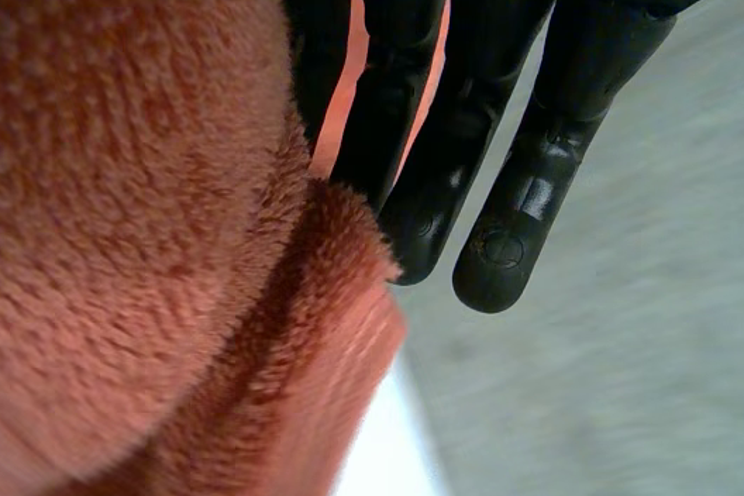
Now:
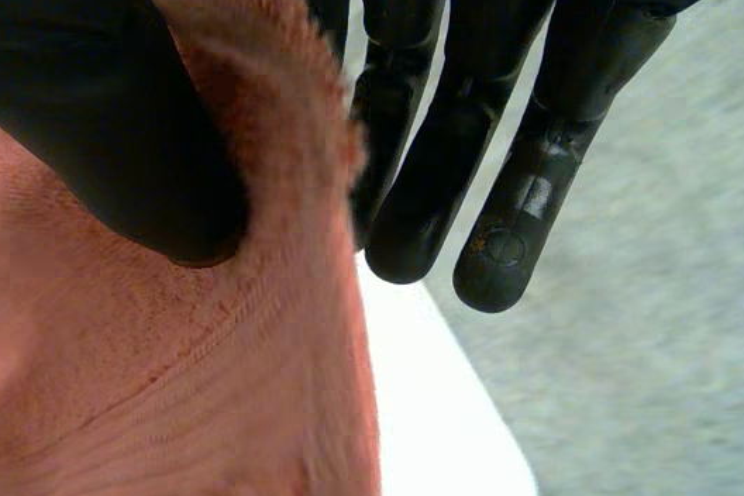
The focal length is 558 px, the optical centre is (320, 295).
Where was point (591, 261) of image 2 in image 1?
out of view
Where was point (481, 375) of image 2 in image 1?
out of view
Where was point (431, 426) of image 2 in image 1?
out of view
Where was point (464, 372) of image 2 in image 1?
out of view
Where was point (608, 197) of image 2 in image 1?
[688, 446]
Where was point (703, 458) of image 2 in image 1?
out of view
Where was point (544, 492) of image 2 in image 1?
out of view
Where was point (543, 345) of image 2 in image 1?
out of view
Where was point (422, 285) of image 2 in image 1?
[439, 487]
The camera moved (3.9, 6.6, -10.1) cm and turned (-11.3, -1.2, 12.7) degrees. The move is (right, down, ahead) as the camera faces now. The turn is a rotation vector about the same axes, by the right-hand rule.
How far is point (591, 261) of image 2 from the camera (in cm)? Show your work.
Match in image 1: out of view, so can't triangulate
Estimated depth ≈ 61.1 cm
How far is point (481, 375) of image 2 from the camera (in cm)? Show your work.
Match in image 1: out of view, so can't triangulate
Estimated depth ≈ 71.7 cm
